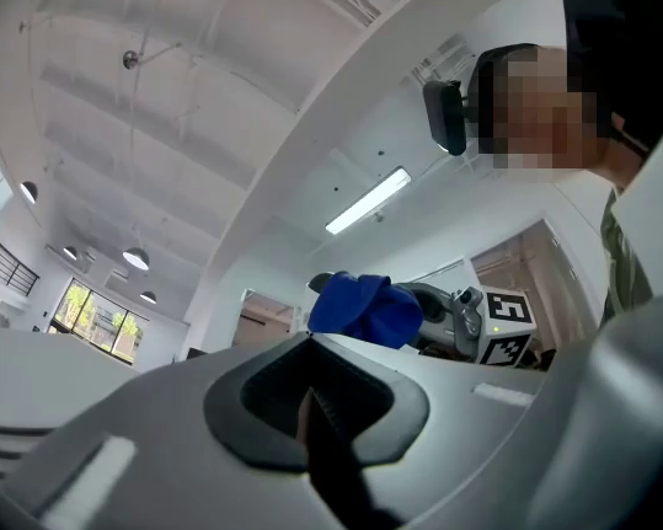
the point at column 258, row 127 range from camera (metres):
1.88
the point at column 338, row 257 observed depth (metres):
3.62
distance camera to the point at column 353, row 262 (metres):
3.28
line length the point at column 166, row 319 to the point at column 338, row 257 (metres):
5.57
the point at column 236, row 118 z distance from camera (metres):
1.75
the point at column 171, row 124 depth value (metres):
1.63
